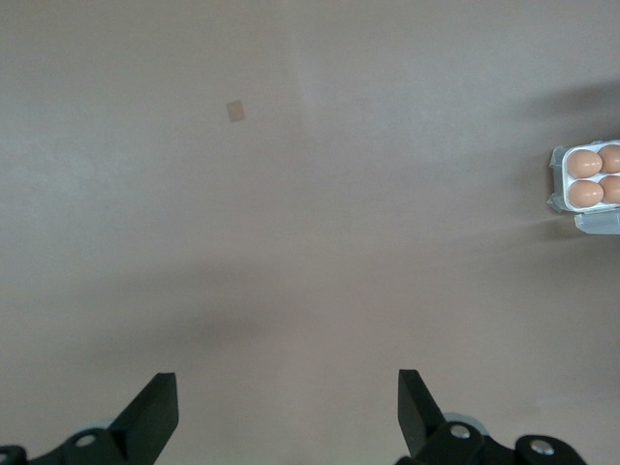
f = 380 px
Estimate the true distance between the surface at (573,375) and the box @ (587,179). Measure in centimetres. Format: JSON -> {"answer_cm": 33.6}
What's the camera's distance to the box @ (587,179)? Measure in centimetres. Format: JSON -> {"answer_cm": 56.1}
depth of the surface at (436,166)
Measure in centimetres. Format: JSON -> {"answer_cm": 58.2}
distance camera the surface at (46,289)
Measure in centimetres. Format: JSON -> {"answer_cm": 59.7}
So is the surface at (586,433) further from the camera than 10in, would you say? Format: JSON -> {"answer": true}
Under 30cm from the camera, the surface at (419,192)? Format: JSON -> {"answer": false}
